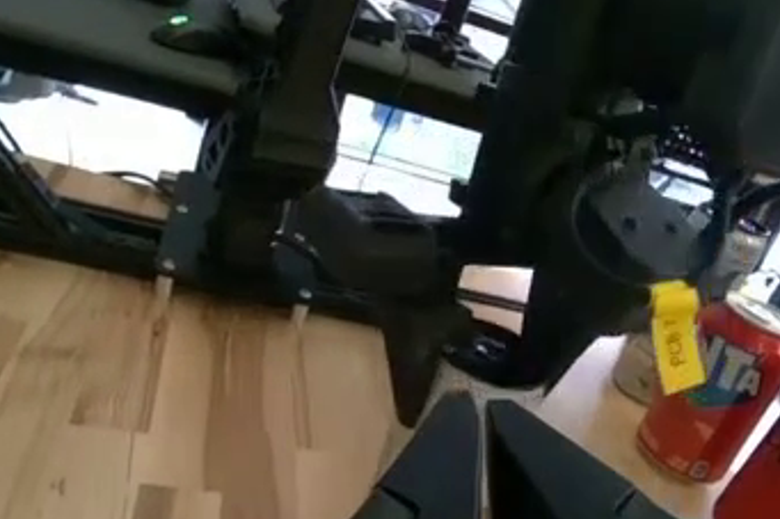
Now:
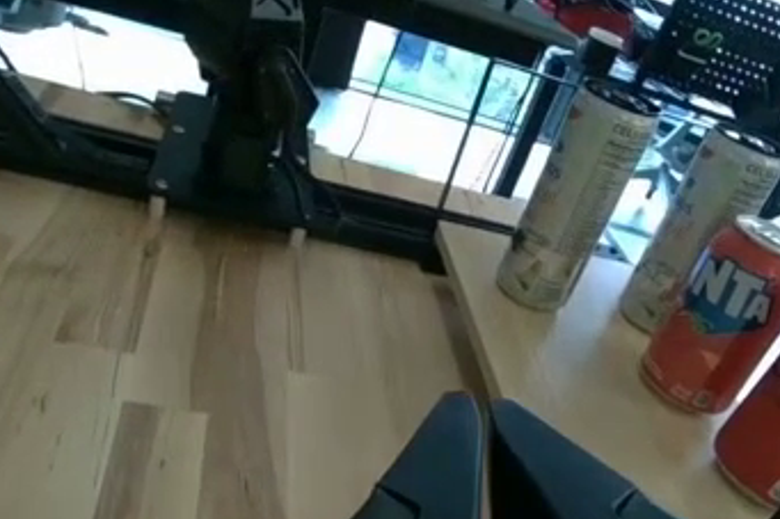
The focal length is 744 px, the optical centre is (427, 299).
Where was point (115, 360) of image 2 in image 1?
[129, 442]
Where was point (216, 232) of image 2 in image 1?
[221, 309]
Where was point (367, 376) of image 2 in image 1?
[372, 451]
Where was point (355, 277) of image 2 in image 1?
[356, 352]
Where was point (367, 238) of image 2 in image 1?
[366, 313]
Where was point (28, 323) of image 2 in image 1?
[44, 407]
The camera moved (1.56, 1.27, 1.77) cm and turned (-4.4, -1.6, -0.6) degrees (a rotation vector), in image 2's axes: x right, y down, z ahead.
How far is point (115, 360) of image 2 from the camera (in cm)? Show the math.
Match in image 1: (129, 442)
Lens distortion: small
Without the rotation = (129, 442) rotated by (4.4, 1.6, 0.6) degrees = (155, 379)
Disparity in x = 155 − 115 = 40 px
Pixels from centre = 155 − 427 = -272 px
Depth = (focal length × move right − pixels from centre × move ahead) ÷ disparity = (744 × 1.56 − (-272) × 1.77) ÷ 40 = (1160.64 − (-481.44)) ÷ 40 = 1642.08 ÷ 40 = 41.1 cm
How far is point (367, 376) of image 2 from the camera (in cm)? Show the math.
Match in image 1: (372, 451)
Lens distortion: small
Without the rotation = (372, 451) rotated by (4.4, 1.6, 0.6) degrees = (392, 392)
Disparity in x = 392 − 367 = 25 px
Pixels from centre = 392 − 427 = -35 px
Depth = (focal length × move right − pixels from centre × move ahead) ÷ disparity = (744 × 1.56 − (-35) × 1.77) ÷ 25 = (1160.64 − (-61.95)) ÷ 25 = 1222.59 ÷ 25 = 48.9 cm
